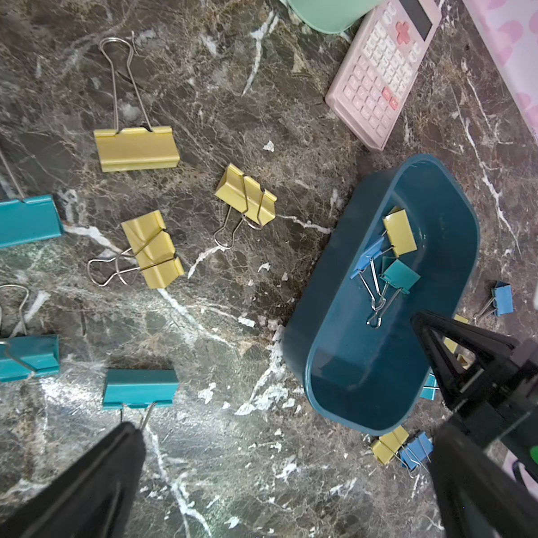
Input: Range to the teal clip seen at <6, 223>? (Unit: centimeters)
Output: 17.9
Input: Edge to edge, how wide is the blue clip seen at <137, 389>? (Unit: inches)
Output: 1.2
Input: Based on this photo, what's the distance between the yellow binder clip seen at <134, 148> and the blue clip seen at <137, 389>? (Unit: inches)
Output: 6.5
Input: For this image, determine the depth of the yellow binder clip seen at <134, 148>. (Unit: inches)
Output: 8.2
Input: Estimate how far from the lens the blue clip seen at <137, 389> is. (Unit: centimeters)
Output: 22.8
